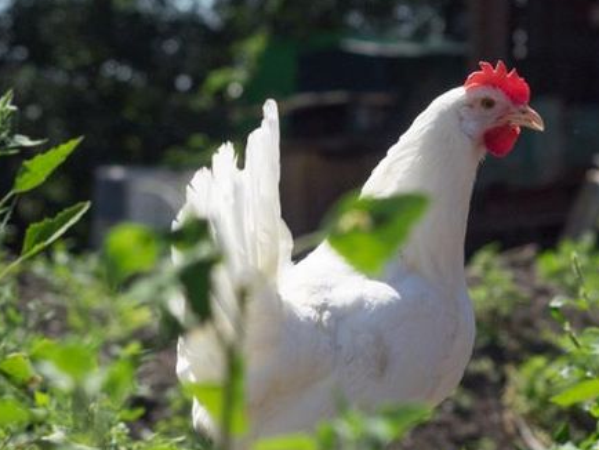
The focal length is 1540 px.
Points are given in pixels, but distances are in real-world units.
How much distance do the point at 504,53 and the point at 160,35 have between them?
6043mm

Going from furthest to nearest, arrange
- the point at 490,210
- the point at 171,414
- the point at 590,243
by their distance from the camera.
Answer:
the point at 490,210 → the point at 590,243 → the point at 171,414

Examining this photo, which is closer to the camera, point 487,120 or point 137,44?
point 487,120

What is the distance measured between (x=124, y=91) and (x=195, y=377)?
1235 cm

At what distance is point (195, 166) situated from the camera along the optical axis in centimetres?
1208

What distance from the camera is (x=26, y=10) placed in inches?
621

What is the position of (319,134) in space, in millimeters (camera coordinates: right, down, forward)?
(155, -700, 11928)

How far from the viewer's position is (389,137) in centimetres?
1126

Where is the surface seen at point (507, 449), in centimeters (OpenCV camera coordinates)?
(81, 87, 600)

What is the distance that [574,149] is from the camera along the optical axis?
34.1ft

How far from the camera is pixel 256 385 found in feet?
11.5

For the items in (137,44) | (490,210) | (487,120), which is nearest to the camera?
(487,120)

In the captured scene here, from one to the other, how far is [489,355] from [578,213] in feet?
7.26

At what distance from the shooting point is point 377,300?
3724mm

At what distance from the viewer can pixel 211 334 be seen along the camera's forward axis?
3.36 metres

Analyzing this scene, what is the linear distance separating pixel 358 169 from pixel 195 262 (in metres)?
8.84

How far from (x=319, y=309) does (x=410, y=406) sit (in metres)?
1.66

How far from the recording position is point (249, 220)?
340 centimetres

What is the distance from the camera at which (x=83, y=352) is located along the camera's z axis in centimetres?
198

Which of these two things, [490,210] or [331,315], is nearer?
[331,315]

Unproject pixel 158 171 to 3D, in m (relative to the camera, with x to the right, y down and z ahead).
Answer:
(-1.08, -0.41, 11.84)

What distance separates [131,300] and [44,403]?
2501 millimetres

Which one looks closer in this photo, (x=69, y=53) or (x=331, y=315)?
(x=331, y=315)
